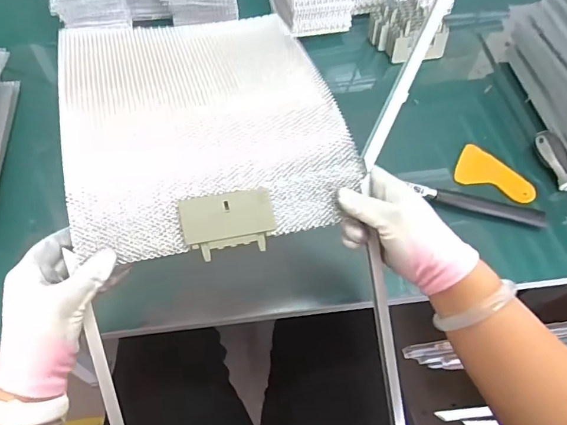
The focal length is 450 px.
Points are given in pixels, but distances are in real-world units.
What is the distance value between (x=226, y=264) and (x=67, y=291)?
1.369 feet

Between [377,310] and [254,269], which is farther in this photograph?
[254,269]

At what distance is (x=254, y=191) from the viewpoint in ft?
1.387

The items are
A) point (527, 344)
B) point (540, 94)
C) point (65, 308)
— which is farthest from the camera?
point (540, 94)

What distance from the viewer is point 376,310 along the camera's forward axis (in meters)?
0.469

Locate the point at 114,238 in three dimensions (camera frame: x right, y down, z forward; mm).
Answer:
(-150, 23, 381)

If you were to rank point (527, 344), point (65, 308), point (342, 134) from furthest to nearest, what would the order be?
point (342, 134)
point (527, 344)
point (65, 308)

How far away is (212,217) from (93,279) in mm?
116

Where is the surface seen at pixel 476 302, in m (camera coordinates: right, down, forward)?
(0.168, 0.080, 0.421)

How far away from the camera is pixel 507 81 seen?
0.762m

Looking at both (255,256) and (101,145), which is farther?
(255,256)

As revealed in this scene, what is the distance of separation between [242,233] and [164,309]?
39.5cm

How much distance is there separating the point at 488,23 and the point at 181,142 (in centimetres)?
118.9

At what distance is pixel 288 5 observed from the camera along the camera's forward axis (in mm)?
725

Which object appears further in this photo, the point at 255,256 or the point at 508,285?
the point at 255,256

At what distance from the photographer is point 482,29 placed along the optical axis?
1.357 m

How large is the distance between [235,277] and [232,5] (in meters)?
0.439

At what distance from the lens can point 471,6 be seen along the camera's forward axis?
1.370 meters

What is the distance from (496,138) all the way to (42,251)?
71.7 centimetres

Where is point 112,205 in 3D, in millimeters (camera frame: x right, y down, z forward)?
(-153, -6, 388)

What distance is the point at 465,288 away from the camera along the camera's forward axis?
42.3 cm

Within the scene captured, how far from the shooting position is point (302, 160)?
0.447 m

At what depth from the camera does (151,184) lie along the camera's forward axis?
1.315 feet
